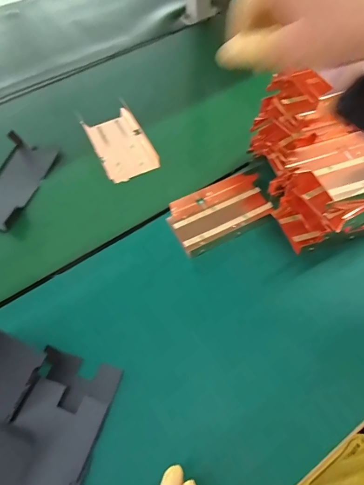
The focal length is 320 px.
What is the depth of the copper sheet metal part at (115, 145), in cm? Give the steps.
Edge pixels: (121, 107), (153, 170)
Physical size ≈ 12.3 cm
Apparent size = sqrt((153 - 121)^2 + (170 - 107)^2) = 71 px
Distance = focal length * physical size / apparent size = 320 * 12.3 / 71 = 55.4 cm
